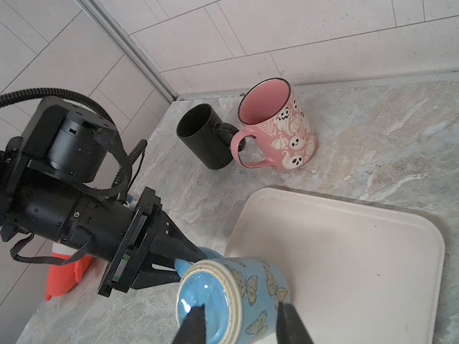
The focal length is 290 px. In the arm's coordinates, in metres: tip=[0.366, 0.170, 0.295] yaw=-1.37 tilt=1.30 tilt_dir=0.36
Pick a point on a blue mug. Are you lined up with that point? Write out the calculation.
Blue mug: pixel (239, 287)
Where the gripper would land if lowered straight down: below the image
Offset right in the image ≈ -0.088 m
Offset up in the image ≈ 0.077 m
Image right, in the arm's axes = (cos(yaw), sin(yaw)) = (cos(-1.37), sin(-1.37)) = (0.199, -0.980)
Image up, in the arm's axes = (-sin(yaw), cos(yaw)) = (0.980, 0.199)
Move = offset right × image right + offset up × image up = -0.088 × (0.199, -0.980) + 0.077 × (0.980, 0.199) = (0.058, 0.102) m
New position = tip + move = (0.366, 0.170) + (0.058, 0.102) = (0.424, 0.272) m
Distance to move = √(0.058² + 0.102²) = 0.117 m
Lined up (within 0.02 m)? 0.117 ≥ 0.02, so no
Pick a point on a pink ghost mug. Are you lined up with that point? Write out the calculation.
Pink ghost mug: pixel (288, 135)
Where the gripper would land if lowered straight down: below the image
Offset right in the image ≈ -0.037 m
Offset up in the image ≈ 0.292 m
Image right, in the arm's axes = (cos(yaw), sin(yaw)) = (cos(-1.37), sin(-1.37)) = (0.199, -0.980)
Image up, in the arm's axes = (-sin(yaw), cos(yaw)) = (0.980, 0.199)
Move = offset right × image right + offset up × image up = -0.037 × (0.199, -0.980) + 0.292 × (0.980, 0.199) = (0.279, 0.094) m
New position = tip + move = (0.366, 0.170) + (0.279, 0.094) = (0.645, 0.264) m
Distance to move = √(0.279² + 0.094²) = 0.294 m
Lined up (within 0.02 m)? 0.294 ≥ 0.02, so no
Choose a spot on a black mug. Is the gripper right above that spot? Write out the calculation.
Black mug: pixel (204, 133)
Where the gripper would land if lowered straight down: below the image
Offset right in the image ≈ -0.187 m
Offset up in the image ≈ 0.364 m
Image right, in the arm's axes = (cos(yaw), sin(yaw)) = (cos(-1.37), sin(-1.37)) = (0.199, -0.980)
Image up, in the arm's axes = (-sin(yaw), cos(yaw)) = (0.980, 0.199)
Move = offset right × image right + offset up × image up = -0.187 × (0.199, -0.980) + 0.364 × (0.980, 0.199) = (0.320, 0.256) m
New position = tip + move = (0.366, 0.170) + (0.320, 0.256) = (0.686, 0.426) m
Distance to move = √(0.320² + 0.256²) = 0.410 m
Lined up (within 0.02 m)? 0.410 ≥ 0.02, so no
